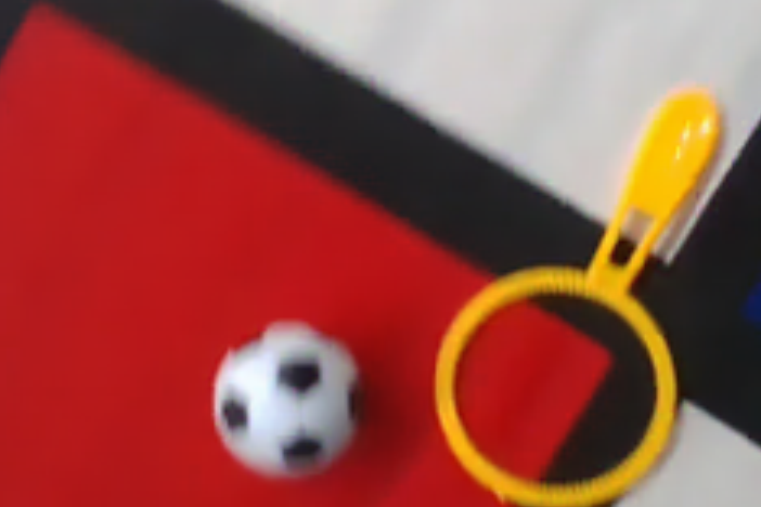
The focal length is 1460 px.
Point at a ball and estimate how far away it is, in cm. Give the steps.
Location: (284, 401)
Edges: (286, 323), (286, 476)
Apparent span = 476 - 323 = 153 px
Real span ≈ 3.6 cm
Distance from the camera = focal length × real span / apparent span = 1460 × 3.6 / 153 = 34.4 cm
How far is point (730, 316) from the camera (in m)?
0.361
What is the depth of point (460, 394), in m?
0.368
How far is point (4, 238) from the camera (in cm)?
37.2
